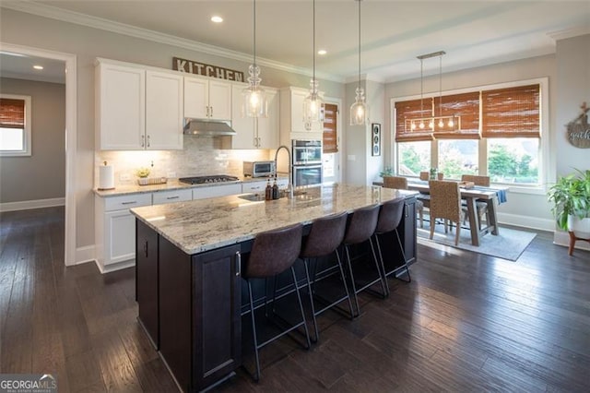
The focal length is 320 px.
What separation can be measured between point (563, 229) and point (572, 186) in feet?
1.99

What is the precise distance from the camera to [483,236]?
5.11 meters

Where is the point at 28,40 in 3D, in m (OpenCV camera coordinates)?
(-2.97, -1.74, 3.55)

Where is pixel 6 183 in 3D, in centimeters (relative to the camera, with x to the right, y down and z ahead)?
(-636, -30, 704)

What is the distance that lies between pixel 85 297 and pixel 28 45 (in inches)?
112

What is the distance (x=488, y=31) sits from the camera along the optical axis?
4441 millimetres

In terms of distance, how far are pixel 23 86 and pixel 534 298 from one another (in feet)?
31.9

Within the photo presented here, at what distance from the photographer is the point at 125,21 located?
3965 millimetres

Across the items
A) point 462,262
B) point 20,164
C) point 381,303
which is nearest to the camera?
point 381,303

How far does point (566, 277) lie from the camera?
3.55 m

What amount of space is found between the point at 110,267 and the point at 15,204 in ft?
17.6

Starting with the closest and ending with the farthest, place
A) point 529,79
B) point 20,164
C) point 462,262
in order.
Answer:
point 462,262 < point 529,79 < point 20,164

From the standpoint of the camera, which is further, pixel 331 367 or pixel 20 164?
pixel 20 164

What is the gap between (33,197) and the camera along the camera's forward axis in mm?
7395

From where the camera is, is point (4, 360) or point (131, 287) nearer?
point (4, 360)

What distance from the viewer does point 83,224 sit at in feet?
13.2

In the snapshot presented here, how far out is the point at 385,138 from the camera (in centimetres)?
756

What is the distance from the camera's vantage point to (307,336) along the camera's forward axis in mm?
2332

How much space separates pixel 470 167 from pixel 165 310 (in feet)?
20.5

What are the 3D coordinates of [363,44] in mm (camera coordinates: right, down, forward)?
(1058, -2336, 4910)

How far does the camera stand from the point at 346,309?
9.43ft

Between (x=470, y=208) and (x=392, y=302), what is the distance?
8.26 feet

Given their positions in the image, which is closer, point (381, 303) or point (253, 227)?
point (253, 227)
